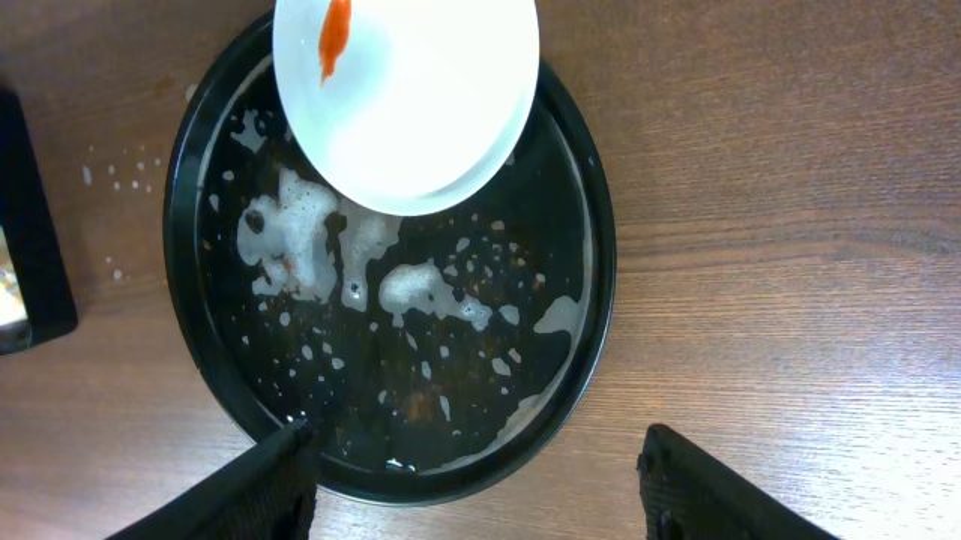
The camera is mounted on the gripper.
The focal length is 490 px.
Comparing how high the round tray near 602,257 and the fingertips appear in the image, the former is higher.
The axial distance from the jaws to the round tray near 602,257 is 188mm.
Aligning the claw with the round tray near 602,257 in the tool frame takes 72mm right and 40mm down.
